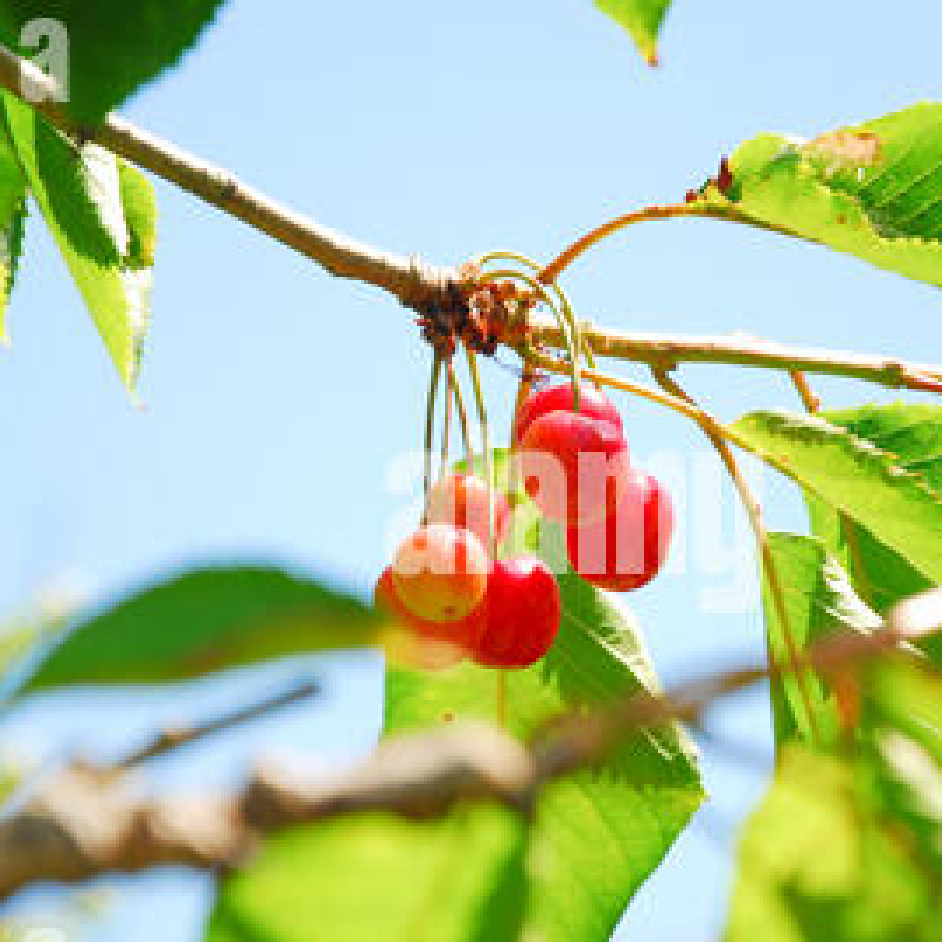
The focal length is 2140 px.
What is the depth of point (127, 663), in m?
0.20
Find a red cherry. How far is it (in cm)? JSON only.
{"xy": [625, 537], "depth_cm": 37.5}
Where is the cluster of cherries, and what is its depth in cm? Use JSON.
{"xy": [523, 586], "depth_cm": 35.6}
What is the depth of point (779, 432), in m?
0.37
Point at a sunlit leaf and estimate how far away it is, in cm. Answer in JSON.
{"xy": [940, 211], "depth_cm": 38.0}
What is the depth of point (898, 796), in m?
0.22
